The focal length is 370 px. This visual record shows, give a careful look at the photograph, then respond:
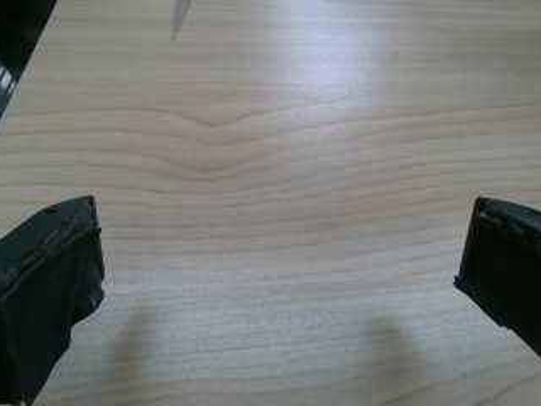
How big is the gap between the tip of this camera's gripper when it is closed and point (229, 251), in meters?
0.02

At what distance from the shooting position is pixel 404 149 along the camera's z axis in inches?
6.17

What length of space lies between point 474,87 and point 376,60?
0.161ft

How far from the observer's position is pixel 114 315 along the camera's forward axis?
0.345 ft

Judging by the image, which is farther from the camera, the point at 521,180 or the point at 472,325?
the point at 521,180

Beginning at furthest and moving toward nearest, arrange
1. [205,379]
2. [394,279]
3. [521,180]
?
[521,180]
[394,279]
[205,379]

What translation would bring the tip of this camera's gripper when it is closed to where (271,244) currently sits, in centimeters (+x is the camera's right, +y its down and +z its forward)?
(-0.1, 0.6, 1.1)

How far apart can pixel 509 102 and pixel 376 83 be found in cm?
6.3

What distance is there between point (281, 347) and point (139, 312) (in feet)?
0.14

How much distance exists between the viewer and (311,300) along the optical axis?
0.374 feet

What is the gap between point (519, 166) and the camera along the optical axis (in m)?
0.16

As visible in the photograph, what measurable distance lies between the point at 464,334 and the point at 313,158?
0.259 ft

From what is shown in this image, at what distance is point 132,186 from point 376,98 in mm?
117

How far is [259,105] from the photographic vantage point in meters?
0.17

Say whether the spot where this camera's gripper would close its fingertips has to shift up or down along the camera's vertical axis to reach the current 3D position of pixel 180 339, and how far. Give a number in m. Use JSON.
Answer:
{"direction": "down", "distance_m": 0.031}

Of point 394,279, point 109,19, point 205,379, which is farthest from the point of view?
point 109,19

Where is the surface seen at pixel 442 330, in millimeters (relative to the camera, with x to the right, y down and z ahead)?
(51, 38, 112)

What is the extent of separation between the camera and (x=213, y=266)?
0.12m

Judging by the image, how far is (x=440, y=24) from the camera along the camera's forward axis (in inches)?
8.74

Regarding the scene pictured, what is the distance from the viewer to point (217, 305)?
0.11 meters

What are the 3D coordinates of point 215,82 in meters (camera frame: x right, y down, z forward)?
(-0.026, -0.058, 0.173)

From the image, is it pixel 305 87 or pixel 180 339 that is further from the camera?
pixel 305 87

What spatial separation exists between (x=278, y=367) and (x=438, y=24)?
21.5 cm

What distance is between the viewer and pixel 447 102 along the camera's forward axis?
17.8 centimetres

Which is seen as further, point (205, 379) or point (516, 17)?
point (516, 17)

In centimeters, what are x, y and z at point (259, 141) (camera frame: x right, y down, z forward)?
(-0.5, -2.6, 15.3)

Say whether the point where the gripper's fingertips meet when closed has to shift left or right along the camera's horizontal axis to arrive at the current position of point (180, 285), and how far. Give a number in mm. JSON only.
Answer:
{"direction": "left", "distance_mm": 29}
